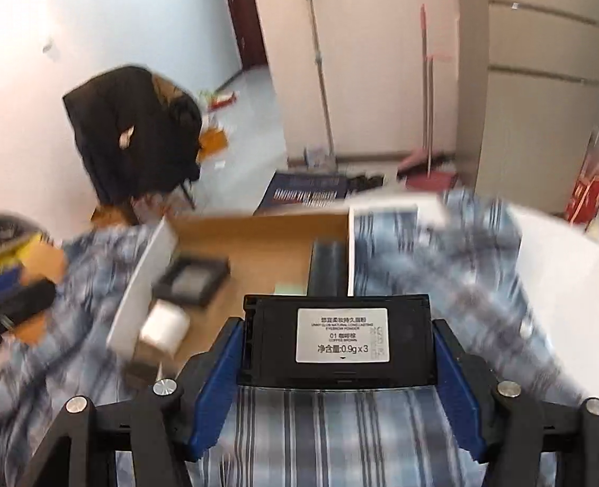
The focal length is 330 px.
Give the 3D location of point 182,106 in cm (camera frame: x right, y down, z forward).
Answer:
(-52.9, -59.5, 128.6)

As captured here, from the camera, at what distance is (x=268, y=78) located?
3.441m

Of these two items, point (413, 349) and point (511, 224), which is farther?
point (511, 224)

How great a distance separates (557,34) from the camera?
0.665 metres

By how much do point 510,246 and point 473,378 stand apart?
0.272 meters

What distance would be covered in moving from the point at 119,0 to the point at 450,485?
2.945 metres

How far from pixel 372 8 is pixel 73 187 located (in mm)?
1911

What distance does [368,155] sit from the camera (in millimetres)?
1703

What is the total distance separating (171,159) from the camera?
55.23 inches

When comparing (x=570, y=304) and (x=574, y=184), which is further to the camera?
(x=574, y=184)

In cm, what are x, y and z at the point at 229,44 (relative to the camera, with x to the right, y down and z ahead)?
(-95.5, -250.1, 351.0)

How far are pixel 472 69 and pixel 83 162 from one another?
5.892 feet

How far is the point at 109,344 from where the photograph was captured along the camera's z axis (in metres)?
0.280

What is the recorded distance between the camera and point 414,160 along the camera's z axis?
1449 millimetres

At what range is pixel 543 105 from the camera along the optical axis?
2.866ft

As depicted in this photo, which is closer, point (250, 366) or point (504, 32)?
point (250, 366)

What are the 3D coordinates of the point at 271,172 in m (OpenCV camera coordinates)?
(-0.168, -0.421, 1.908)

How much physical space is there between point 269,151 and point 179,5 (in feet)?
6.708

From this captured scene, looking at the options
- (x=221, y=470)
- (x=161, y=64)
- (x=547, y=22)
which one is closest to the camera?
(x=221, y=470)

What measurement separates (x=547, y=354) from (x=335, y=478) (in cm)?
20.5

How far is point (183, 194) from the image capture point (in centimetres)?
176.0

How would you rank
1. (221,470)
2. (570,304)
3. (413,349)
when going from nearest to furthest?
(413,349) < (221,470) < (570,304)

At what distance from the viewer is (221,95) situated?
3.158 metres
